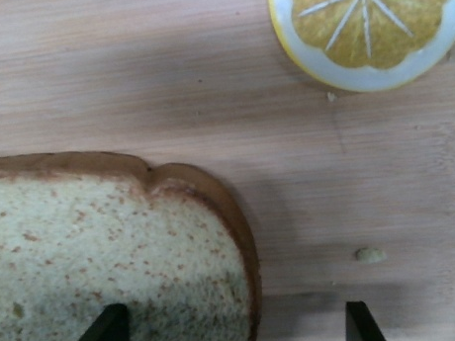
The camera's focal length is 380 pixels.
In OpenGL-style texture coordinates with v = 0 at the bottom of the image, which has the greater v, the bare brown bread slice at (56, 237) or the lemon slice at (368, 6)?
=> the lemon slice
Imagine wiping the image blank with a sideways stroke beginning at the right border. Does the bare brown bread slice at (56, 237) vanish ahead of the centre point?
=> no
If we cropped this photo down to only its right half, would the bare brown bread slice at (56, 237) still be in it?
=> no
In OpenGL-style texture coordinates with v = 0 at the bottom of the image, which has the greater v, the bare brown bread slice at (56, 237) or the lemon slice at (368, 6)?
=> the lemon slice
